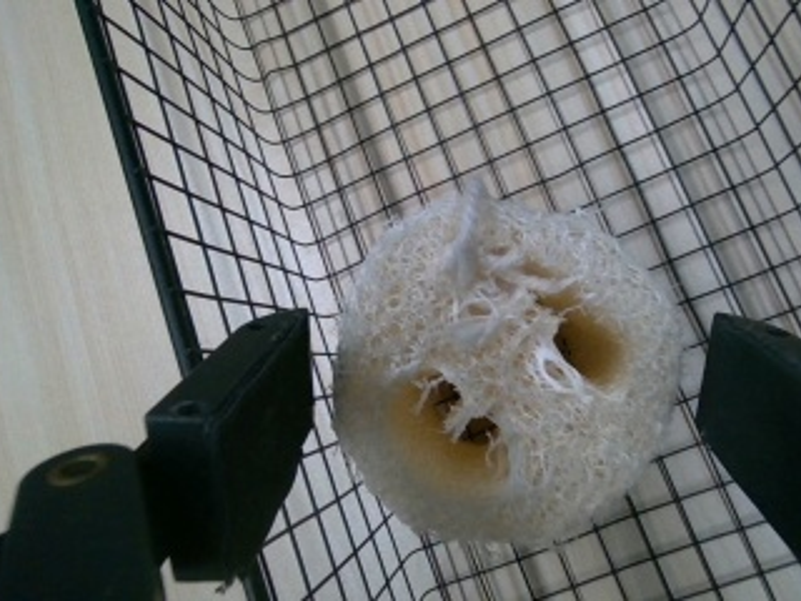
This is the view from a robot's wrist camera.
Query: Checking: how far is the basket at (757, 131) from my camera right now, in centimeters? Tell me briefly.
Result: The depth of the basket at (757, 131) is 16.4 centimeters.
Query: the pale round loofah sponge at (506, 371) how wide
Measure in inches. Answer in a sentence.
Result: In reality, the pale round loofah sponge at (506, 371) is 2.2 inches wide.
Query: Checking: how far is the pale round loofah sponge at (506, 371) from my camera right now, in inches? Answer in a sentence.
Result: The distance from the camera to the pale round loofah sponge at (506, 371) is 3.6 inches.
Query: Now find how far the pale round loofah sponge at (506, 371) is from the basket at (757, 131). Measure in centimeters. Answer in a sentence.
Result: The pale round loofah sponge at (506, 371) lies at a distance from the basket at (757, 131) of about 12.8 centimeters.
